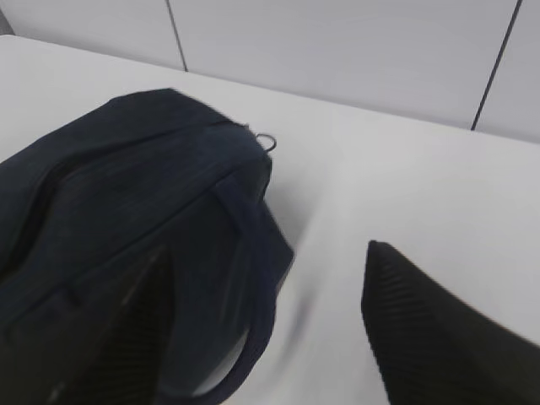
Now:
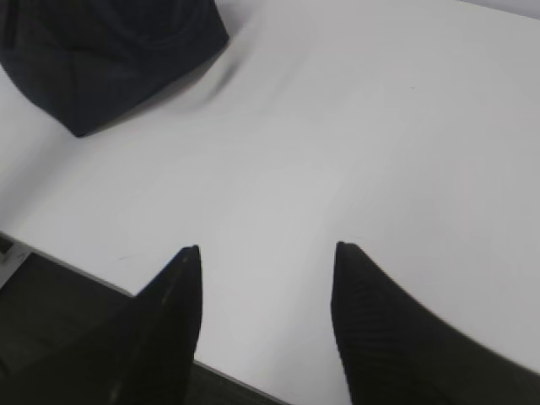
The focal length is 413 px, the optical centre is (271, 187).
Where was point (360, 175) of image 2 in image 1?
out of view
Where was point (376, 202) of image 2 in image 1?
out of view
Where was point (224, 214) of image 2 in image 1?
out of view
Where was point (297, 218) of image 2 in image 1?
out of view
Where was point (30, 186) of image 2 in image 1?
out of view
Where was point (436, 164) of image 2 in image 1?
out of view
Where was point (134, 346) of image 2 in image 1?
on the gripper
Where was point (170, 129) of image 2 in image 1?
out of view
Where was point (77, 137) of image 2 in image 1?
out of view
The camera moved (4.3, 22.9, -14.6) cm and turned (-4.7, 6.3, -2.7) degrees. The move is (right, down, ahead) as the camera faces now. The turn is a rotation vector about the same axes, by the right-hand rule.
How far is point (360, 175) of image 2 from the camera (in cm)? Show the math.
Match in image 1: out of view, so can't triangulate
Depth by eye ≈ 42.0 cm
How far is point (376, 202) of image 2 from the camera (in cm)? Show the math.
Match in image 1: out of view, so can't triangulate
Depth by eye ≈ 40.0 cm
